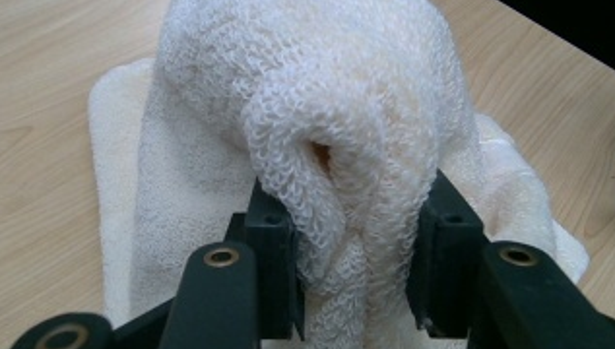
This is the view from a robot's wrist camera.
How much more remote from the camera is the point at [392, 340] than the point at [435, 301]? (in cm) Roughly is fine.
2 cm
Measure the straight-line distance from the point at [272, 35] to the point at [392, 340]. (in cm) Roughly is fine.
7 cm
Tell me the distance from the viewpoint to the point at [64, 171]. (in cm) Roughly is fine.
23 cm
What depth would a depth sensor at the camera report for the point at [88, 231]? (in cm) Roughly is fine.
22 cm
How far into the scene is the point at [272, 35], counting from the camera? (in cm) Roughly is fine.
8 cm
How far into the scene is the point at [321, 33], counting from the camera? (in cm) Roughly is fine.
8 cm
